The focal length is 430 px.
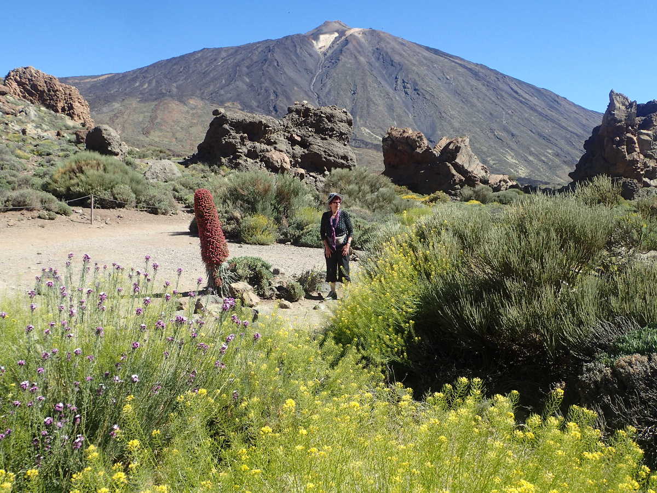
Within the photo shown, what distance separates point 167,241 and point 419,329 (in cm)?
813

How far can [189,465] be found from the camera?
1897mm

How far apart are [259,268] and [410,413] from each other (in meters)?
4.45

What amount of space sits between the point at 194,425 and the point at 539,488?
5.03 ft

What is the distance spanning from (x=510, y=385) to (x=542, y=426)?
1.35m

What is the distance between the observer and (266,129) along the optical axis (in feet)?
73.6

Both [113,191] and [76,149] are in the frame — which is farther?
[76,149]

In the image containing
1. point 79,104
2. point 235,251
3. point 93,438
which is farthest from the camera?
point 79,104

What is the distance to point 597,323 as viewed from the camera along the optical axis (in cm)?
329

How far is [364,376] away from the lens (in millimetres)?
3311

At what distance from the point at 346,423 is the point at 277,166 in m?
19.3

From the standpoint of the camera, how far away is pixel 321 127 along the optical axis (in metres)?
23.6

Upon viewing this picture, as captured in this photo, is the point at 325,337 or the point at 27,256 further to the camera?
the point at 27,256

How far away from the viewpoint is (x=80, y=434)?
6.48 feet

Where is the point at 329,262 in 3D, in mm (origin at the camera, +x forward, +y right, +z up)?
(6656, 13, -240)

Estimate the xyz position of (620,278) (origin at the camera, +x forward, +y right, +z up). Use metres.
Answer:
(3.66, 2.46, -0.27)

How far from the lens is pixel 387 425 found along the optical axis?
271 cm

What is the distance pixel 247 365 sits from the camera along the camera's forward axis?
2850mm

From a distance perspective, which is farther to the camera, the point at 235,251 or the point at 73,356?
the point at 235,251

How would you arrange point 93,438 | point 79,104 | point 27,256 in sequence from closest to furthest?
1. point 93,438
2. point 27,256
3. point 79,104

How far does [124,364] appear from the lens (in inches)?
91.1

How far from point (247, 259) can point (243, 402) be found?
460 cm

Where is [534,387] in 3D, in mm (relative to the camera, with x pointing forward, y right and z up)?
(3611, 1712, -1174)
